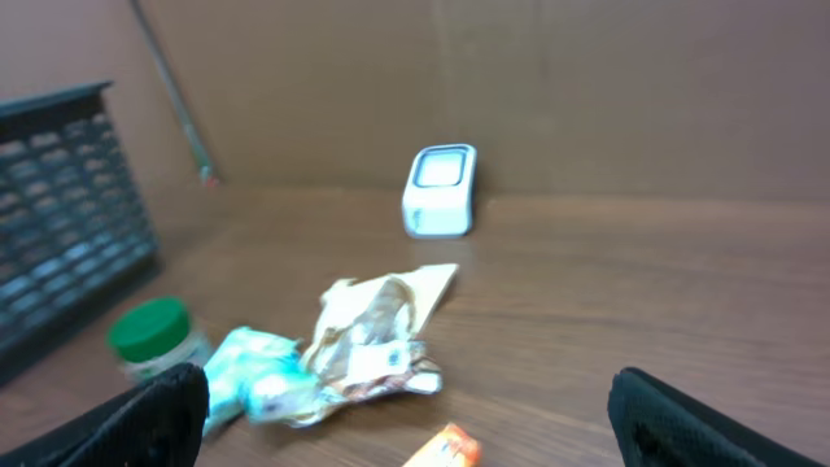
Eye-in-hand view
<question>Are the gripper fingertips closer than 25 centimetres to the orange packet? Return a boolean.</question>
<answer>true</answer>
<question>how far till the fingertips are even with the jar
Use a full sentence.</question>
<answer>Counting only the direction the gripper points, the jar is ahead of the jaw tips by 22 centimetres.</answer>
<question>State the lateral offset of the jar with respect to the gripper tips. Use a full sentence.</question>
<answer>Relative to the jaws, the side-to-side position of the jar is 22 centimetres to the left.</answer>
